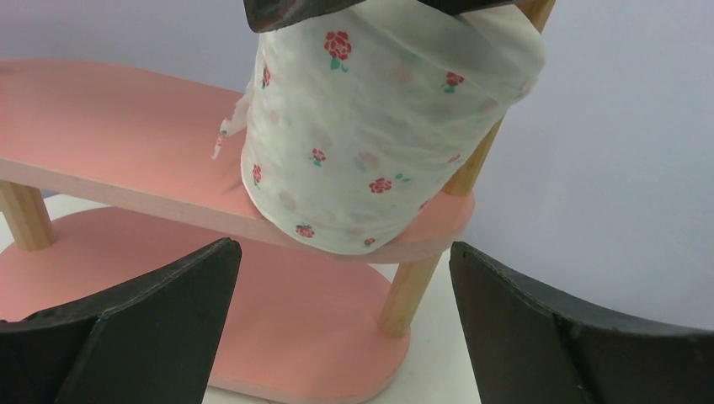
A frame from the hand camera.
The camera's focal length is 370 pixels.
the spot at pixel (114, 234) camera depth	15.1 inches.
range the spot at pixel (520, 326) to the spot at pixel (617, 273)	19.3 inches.
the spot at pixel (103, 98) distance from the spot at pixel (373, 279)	11.9 inches.
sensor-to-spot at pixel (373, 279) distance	16.3 inches.
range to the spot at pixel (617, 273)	18.4 inches.
